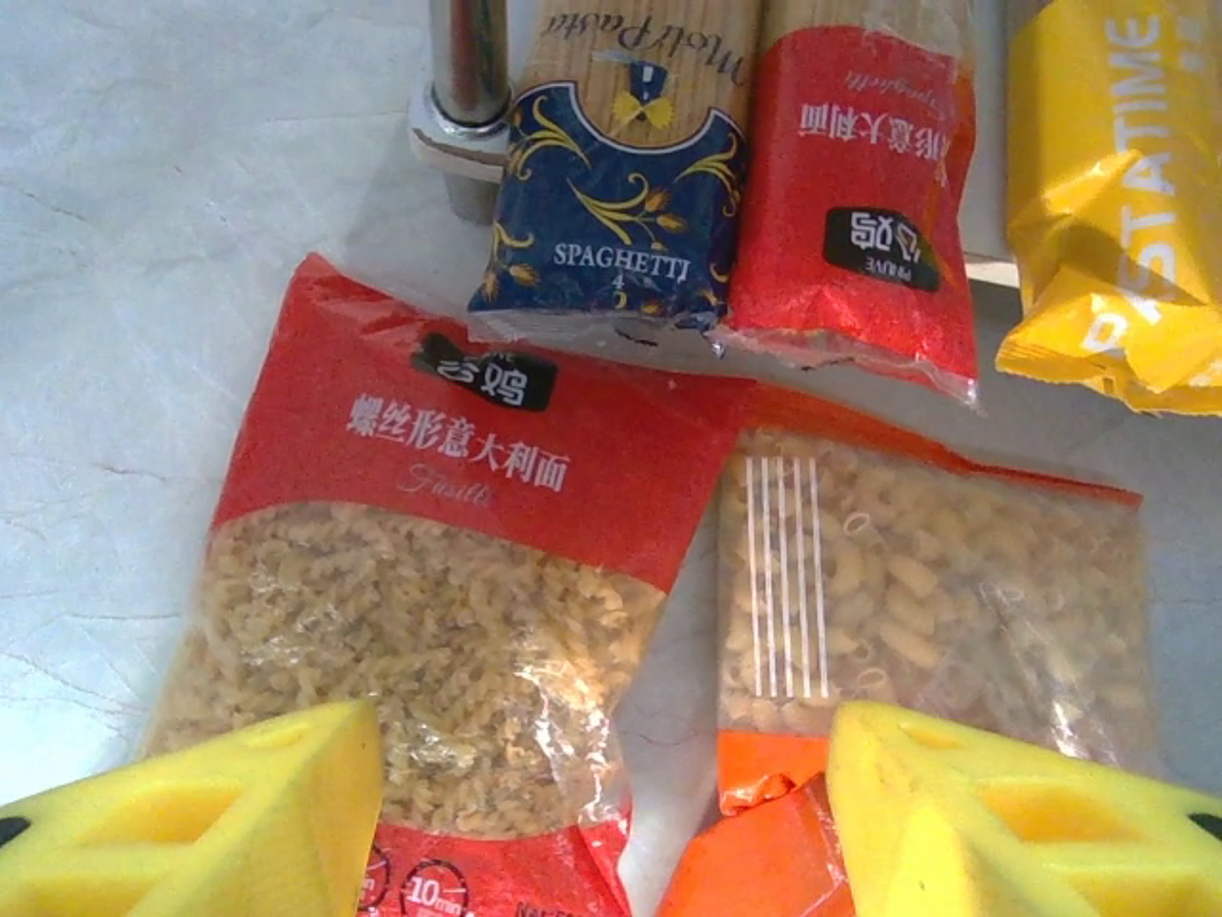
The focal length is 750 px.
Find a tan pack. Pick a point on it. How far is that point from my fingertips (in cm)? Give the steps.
Where the fingertips would meet: at (606, 744), depth ~ 9.3 cm
Tan pack: at (621, 193), depth ~ 22.0 cm
Forward = object depth - fingertip depth = 22.0 - 9.3 = 12.7 cm
Right of the fingertips ~ 0.5 cm
Down from the fingertips ~ -11.4 cm
Straight-line distance = sqrt(forward**2 + right**2 + down**2) = sqrt(12.7**2 + 0.5**2 + (-11.4)**2) = 17.1 cm
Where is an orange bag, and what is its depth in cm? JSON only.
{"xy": [917, 593], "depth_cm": 25.0}
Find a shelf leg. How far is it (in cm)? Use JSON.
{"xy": [463, 88], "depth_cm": 23.2}
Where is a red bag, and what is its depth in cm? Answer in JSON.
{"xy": [430, 575], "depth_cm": 24.1}
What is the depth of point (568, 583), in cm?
24.4
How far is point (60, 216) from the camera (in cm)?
28.8
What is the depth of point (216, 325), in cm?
28.9
